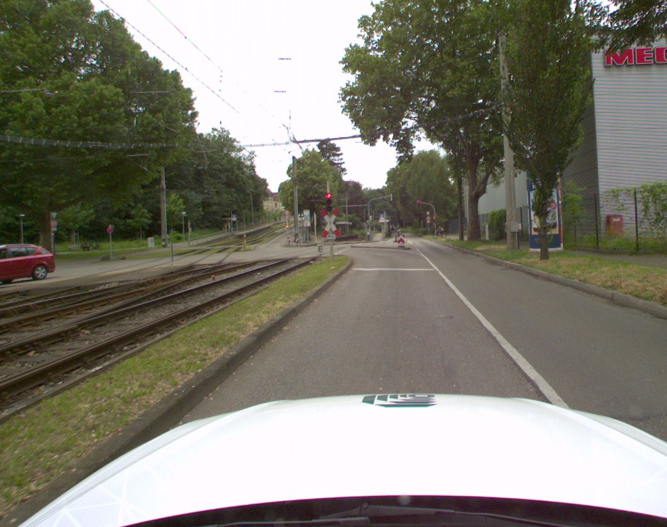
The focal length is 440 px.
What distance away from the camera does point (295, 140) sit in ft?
73.2

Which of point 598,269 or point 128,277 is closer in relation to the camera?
point 598,269

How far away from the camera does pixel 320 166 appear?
73542mm

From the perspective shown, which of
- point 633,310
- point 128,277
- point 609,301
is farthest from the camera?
point 128,277

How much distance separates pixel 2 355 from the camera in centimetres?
689

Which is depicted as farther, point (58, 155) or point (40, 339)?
point (58, 155)

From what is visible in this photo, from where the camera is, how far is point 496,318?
281 inches

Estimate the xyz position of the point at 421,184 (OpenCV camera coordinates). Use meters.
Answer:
(15.77, -13.72, 75.90)

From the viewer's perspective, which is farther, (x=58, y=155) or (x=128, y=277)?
(x=58, y=155)

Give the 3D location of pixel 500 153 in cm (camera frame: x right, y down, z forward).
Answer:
(1048, -672, 2597)

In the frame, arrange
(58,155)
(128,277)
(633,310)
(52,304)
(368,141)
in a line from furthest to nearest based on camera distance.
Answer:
(58,155)
(368,141)
(128,277)
(52,304)
(633,310)

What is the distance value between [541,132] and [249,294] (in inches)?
416

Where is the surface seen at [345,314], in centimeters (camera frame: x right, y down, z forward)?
(27, 86, 795)

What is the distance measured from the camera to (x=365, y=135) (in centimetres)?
2511

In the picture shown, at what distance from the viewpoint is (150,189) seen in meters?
74.7

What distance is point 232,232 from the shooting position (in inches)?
3229

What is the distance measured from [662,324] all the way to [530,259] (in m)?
10.6

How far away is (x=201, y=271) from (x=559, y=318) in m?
17.5

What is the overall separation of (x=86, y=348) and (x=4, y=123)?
112 ft

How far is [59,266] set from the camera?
21.0 metres

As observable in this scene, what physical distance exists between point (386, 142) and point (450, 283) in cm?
1545

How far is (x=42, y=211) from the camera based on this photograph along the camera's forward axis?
44.7 metres

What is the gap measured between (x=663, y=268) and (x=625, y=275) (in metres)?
1.75
